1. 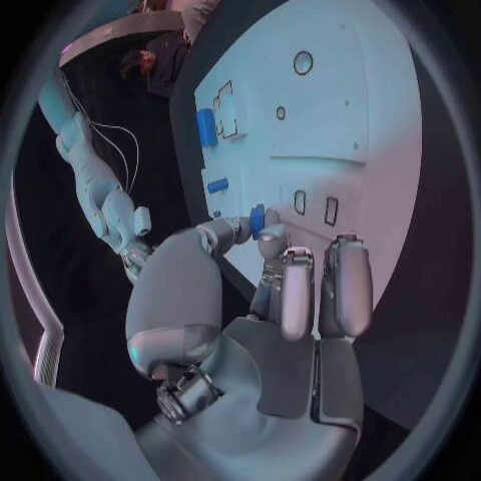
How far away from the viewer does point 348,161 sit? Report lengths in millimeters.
96
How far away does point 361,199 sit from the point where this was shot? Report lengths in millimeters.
96
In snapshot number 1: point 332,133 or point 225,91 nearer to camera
point 332,133
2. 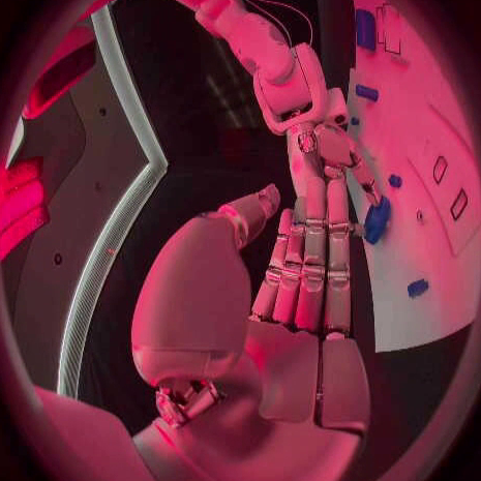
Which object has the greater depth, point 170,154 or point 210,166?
point 170,154
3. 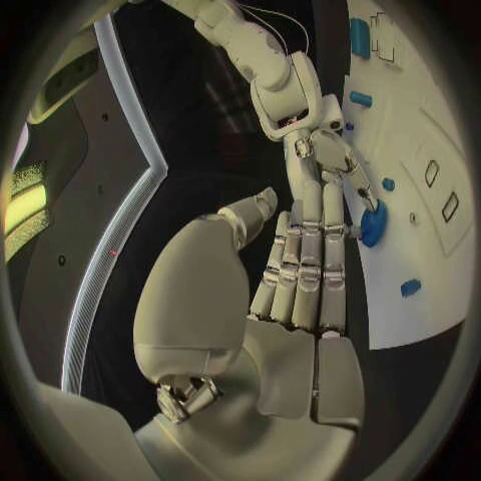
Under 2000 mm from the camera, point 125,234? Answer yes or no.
Yes
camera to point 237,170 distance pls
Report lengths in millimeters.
1111
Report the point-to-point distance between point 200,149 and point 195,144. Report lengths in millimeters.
84
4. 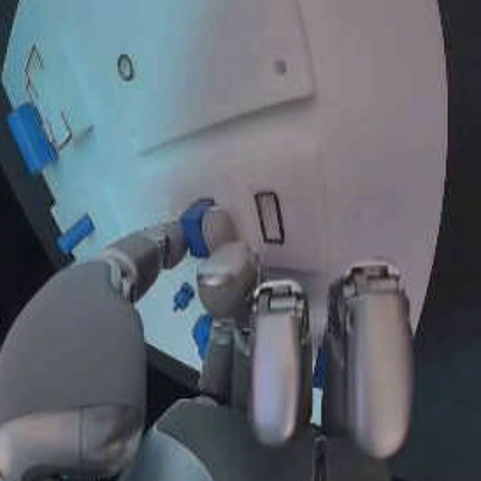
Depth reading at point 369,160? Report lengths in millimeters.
92
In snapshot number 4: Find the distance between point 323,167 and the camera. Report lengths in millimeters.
102
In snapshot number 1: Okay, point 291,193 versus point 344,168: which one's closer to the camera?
point 344,168
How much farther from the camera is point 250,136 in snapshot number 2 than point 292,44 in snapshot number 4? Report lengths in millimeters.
1066
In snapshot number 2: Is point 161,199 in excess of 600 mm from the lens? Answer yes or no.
Yes
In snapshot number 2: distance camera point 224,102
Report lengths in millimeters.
1012
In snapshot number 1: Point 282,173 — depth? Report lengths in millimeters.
157
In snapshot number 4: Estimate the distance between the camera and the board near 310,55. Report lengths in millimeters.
82
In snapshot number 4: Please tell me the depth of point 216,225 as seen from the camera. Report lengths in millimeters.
123
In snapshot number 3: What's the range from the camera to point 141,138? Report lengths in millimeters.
1300
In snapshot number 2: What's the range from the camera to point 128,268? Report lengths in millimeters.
1043
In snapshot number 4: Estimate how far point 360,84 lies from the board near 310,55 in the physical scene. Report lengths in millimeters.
21
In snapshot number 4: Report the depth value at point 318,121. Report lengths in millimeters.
93
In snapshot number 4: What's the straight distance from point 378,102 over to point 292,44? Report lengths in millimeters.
36
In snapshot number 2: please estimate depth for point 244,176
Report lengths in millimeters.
1026
